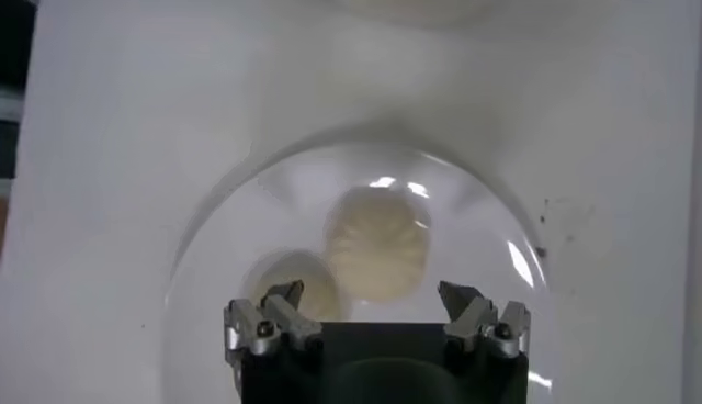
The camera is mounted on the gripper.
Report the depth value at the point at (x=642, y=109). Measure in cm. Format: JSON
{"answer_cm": 33.6}
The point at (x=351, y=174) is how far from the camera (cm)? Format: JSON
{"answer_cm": 29.1}
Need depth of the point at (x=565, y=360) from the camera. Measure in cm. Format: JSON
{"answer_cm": 32.2}
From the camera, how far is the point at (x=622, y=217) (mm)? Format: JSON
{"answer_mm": 330}
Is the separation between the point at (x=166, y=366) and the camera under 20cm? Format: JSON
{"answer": false}
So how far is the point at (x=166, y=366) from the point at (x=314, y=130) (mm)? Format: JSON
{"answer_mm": 224}
